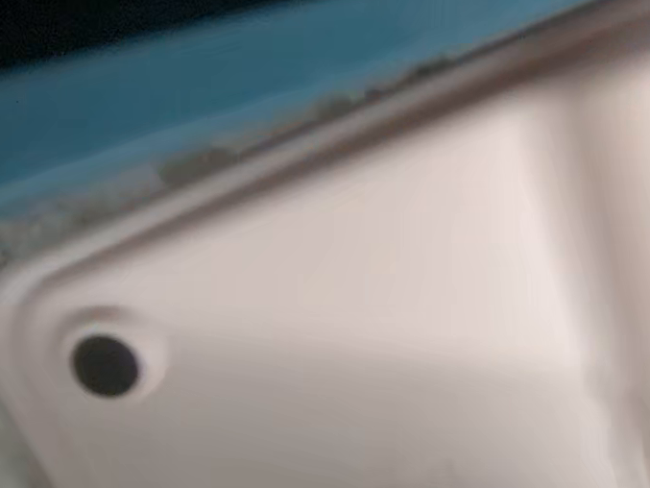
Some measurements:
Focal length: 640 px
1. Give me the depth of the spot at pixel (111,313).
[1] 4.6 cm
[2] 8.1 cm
2
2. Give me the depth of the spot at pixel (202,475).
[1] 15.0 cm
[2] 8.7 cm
2
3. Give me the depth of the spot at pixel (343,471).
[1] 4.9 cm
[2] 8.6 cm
2
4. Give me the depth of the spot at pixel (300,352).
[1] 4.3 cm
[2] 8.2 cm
2
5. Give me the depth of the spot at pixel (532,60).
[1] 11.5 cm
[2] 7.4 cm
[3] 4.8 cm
2
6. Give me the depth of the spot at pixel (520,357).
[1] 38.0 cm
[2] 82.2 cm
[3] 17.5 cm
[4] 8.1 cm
4
